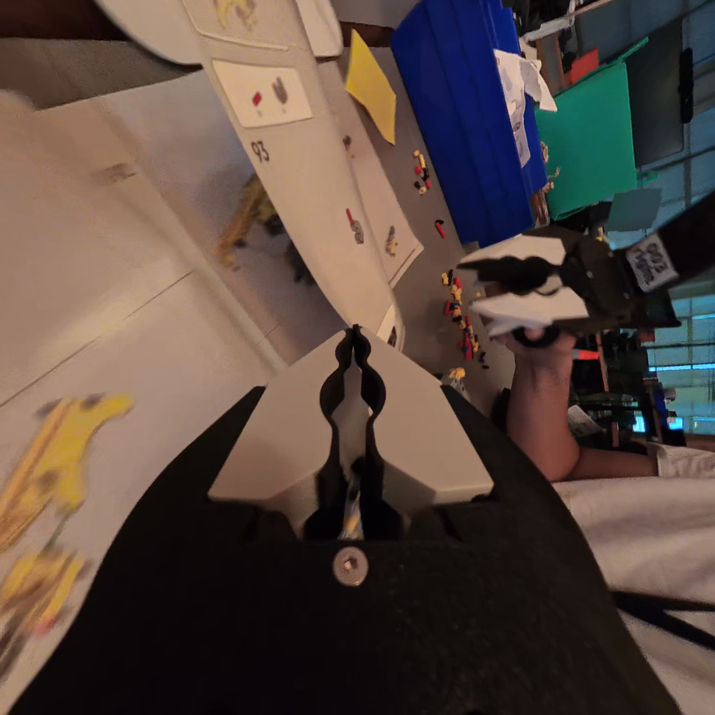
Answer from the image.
**Relative to the camera, is point (549,462) nearer than point (370,86)?**
no

**Relative to the camera, is point (680,41) nearer than point (186,283)?**
no

**Relative to the camera, is point (101,418) nearer than point (688,11)?**
yes

**what is distance of point (708,152) to the camera
Tell me briefly.**
The image puts point (708,152) at a depth of 4648 millimeters.

